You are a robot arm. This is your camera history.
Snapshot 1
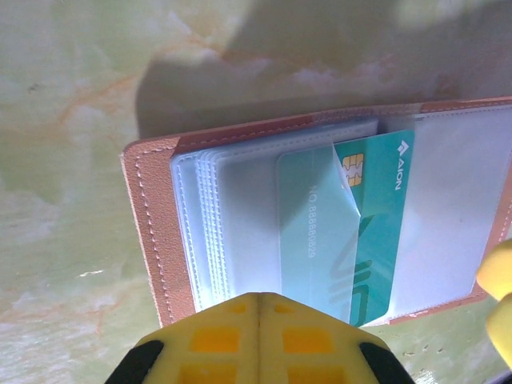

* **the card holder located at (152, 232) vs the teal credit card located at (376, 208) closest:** the card holder
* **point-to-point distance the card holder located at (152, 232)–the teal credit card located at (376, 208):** 7.6 cm
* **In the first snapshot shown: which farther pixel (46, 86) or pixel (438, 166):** pixel (438, 166)
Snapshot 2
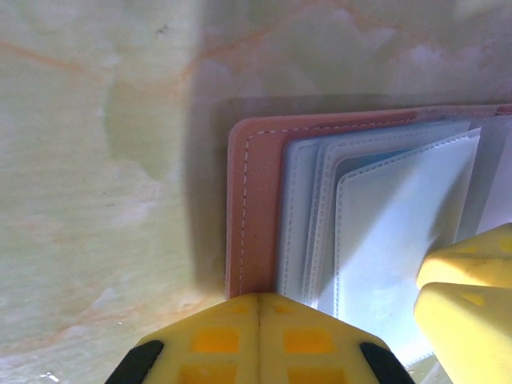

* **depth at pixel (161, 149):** 6.6 cm
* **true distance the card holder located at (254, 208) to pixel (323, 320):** 3.1 cm
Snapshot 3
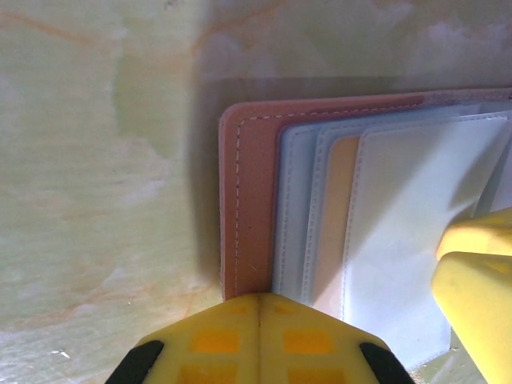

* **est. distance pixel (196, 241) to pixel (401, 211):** 6.1 cm
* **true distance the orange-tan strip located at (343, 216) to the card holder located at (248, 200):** 2.8 cm
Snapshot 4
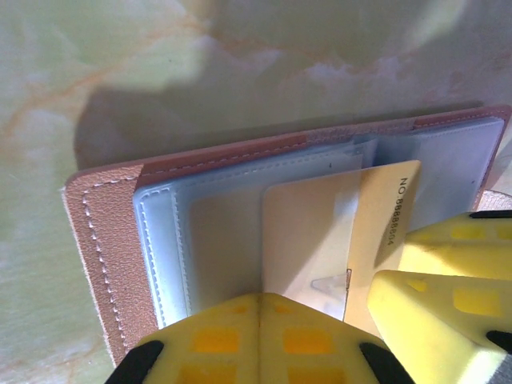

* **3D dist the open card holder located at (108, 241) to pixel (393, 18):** 9.5 cm
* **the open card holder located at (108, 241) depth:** 6.9 cm
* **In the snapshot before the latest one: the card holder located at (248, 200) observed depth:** 7.4 cm
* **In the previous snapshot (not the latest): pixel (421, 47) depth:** 8.6 cm
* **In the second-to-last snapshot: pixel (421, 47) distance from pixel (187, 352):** 9.6 cm
